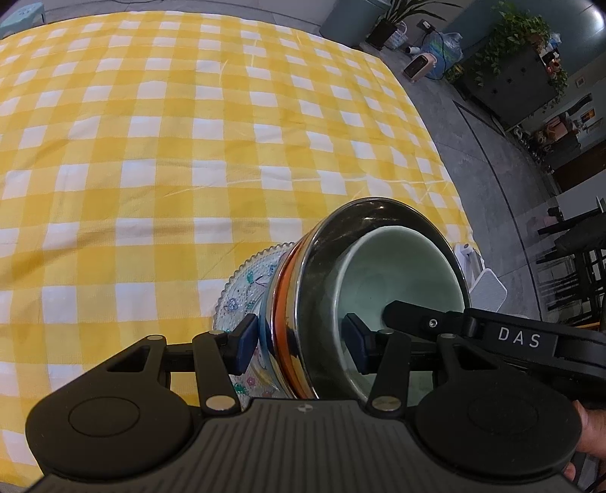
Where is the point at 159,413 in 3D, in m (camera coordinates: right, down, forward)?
(-0.033, 0.037, 0.051)

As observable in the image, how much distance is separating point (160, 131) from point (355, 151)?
0.23 m

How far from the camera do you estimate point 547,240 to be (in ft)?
6.71

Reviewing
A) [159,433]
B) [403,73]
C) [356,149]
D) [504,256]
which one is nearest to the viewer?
[159,433]

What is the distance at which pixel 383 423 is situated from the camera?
0.05 meters

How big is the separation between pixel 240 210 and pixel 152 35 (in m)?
0.30

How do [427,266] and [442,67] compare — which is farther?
[442,67]

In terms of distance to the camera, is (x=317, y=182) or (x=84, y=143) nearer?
(x=84, y=143)

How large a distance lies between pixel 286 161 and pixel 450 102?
7.248 ft

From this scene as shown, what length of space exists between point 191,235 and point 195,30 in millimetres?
324

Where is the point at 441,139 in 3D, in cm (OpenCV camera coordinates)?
(78.4, -65.5, 142.5)

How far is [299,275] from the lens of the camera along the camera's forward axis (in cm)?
11.3

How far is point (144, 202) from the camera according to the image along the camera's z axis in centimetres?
19.9

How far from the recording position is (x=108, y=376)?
0.06 metres

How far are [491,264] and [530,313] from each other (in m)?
0.60

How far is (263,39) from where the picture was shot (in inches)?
13.61

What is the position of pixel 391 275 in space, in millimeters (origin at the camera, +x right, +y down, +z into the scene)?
(50, 13, 161)

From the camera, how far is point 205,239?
0.701ft

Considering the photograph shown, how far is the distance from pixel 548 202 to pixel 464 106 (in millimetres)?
1986

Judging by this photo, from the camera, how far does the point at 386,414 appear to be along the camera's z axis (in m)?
0.06

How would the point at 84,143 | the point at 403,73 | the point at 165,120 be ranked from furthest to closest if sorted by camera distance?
the point at 403,73, the point at 165,120, the point at 84,143

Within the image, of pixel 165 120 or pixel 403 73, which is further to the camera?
pixel 403 73

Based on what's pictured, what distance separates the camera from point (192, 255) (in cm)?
20.5
